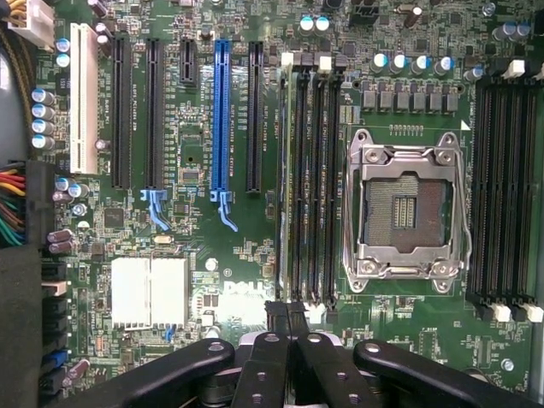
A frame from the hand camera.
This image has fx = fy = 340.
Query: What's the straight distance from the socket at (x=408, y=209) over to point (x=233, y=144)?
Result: 0.117 metres
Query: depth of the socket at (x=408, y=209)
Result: 0.212 metres
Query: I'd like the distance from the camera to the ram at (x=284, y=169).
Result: 0.210 metres
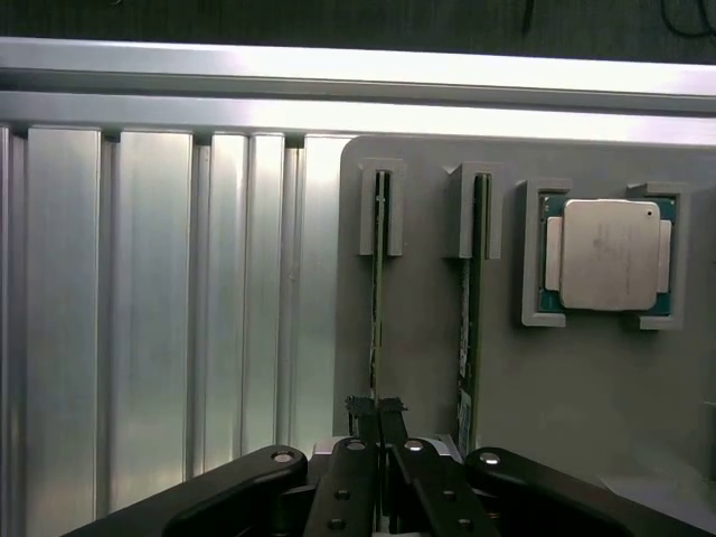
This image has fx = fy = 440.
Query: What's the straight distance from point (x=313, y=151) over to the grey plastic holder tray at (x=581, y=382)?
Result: 0.150 metres
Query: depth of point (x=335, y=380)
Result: 0.187 metres
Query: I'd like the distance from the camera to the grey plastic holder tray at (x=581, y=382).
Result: 0.185 metres
